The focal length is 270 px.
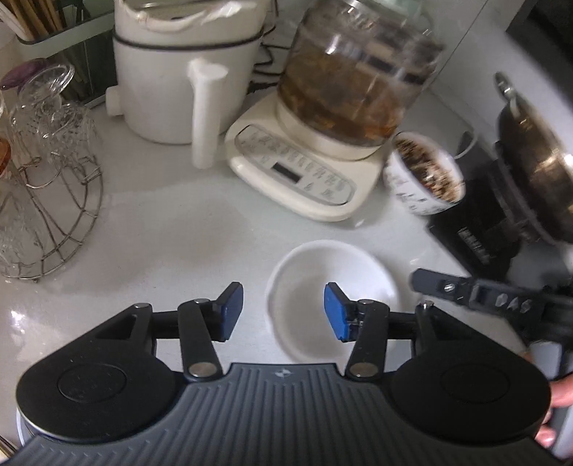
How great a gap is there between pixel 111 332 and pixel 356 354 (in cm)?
7.6

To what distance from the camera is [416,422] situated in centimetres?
4.1

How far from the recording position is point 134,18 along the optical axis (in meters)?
0.150

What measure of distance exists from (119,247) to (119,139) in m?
0.147

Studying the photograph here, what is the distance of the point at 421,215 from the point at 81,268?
0.421 m

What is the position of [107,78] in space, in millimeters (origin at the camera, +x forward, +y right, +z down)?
(271, -246, -211)

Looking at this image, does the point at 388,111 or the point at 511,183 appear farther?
the point at 511,183

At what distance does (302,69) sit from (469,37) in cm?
62.5

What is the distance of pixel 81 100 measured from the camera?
26.2 centimetres

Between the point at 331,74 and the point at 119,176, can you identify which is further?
the point at 119,176

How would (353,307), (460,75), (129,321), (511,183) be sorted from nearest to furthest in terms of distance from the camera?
(129,321) → (353,307) → (511,183) → (460,75)

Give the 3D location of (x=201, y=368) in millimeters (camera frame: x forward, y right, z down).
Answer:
(62, -21, 35)

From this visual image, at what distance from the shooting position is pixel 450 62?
0.549 meters

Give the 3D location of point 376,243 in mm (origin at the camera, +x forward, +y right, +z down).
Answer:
(312, 106, 12)

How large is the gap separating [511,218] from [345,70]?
1.358ft

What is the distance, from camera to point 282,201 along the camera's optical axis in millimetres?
267

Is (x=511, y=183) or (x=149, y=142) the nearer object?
(x=149, y=142)

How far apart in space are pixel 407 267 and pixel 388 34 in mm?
257

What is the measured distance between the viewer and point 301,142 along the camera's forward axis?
11.80 inches

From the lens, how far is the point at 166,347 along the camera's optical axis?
7.87 inches

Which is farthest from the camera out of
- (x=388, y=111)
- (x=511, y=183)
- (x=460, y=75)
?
(x=460, y=75)

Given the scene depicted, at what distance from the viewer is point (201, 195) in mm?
276

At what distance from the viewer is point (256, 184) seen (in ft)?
0.876
